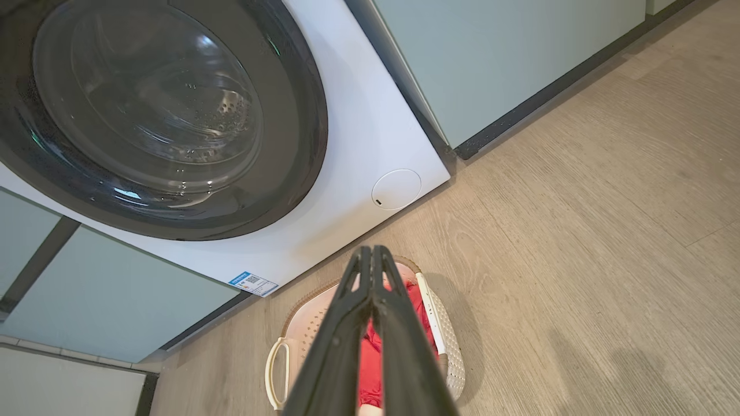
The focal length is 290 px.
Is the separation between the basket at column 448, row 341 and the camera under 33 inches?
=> yes
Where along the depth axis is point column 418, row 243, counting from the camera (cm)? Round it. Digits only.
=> 63
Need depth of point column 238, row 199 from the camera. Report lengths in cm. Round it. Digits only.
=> 53
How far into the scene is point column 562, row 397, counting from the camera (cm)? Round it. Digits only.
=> 36
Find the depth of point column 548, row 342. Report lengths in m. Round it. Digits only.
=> 0.40
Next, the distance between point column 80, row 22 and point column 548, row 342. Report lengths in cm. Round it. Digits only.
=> 75
